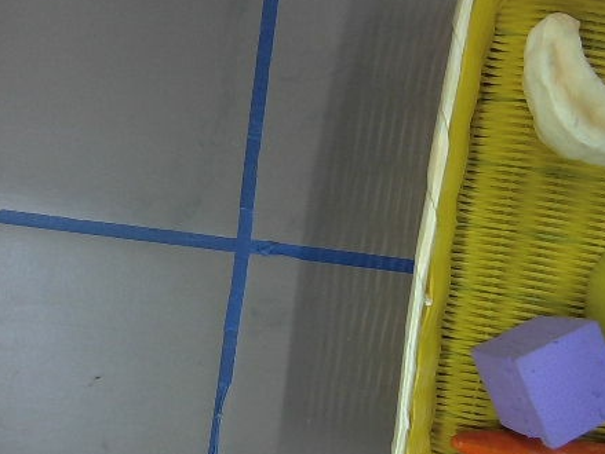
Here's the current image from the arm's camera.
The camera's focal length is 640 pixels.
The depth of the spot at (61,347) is 45.0cm.
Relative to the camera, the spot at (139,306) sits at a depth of 45.1cm.
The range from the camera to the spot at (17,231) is 44.4cm.
